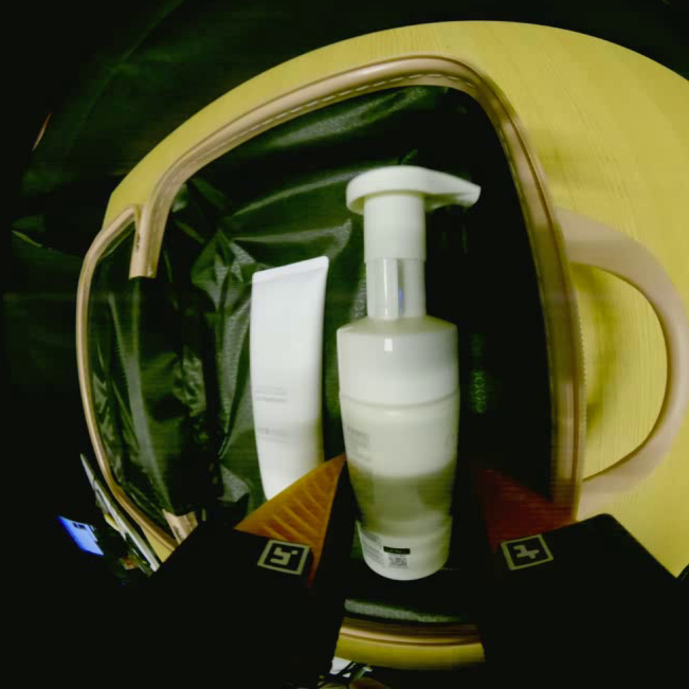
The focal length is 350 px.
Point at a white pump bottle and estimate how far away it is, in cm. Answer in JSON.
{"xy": [398, 346], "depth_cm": 9.2}
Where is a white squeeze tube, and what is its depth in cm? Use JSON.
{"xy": [290, 285], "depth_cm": 20.7}
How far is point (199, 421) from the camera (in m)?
0.231
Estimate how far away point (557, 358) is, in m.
0.103
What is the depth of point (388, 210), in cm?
9.4
